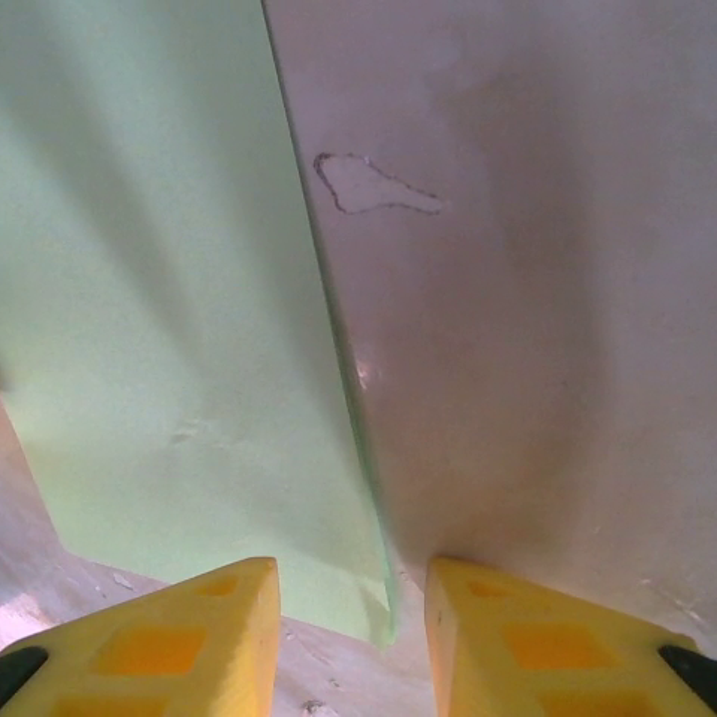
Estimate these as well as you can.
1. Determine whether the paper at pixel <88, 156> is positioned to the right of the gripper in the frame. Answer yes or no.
No
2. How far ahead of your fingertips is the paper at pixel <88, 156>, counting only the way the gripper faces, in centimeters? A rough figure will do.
3 cm
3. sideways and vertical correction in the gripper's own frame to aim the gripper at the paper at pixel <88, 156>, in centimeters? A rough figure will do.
4 cm left / 6 cm up
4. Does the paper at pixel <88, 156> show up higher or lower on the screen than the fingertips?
Higher
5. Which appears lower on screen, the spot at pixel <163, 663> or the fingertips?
The spot at pixel <163, 663>
